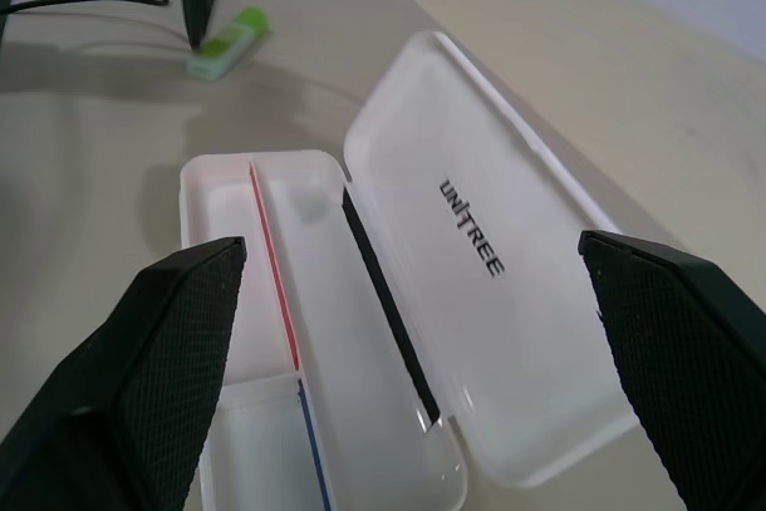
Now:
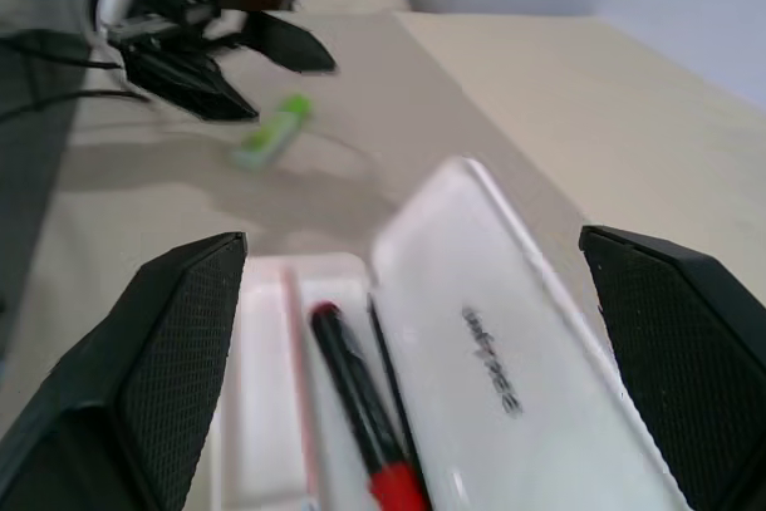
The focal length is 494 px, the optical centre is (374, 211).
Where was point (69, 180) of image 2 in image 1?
[4, 84]
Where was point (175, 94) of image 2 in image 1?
moved
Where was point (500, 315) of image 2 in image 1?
[482, 185]
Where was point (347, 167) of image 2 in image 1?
[310, 77]
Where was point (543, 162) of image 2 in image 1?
[505, 78]
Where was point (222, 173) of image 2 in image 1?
[178, 80]
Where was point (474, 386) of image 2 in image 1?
[456, 258]
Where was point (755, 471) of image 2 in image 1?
on the gripper
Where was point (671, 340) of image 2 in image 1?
on the gripper
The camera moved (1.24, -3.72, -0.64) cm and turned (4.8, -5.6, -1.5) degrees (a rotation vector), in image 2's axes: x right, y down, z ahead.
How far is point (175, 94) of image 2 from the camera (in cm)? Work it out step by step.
In image 1: it moved, so can't triangulate
Depth by eye ≈ 26.3 cm
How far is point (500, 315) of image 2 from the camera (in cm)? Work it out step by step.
In image 1: (482, 185)
Lens distortion: small
Corrected for the turn = (482, 185) rotated by (-4.8, 5.6, 1.5) degrees = (534, 230)
Shift in y = 230 − 315 = -85 px
Pixels from centre = 230 − 211 = 19 px
Depth = (focal length × move down − pixels from centre × move ahead) ÷ shift = (494 × (-3.72) − 19 × (-0.64)) ÷ (-85) = (-1837.68 − (-12.16)) ÷ (-85) = -1825.52 ÷ (-85) = 21.5 cm
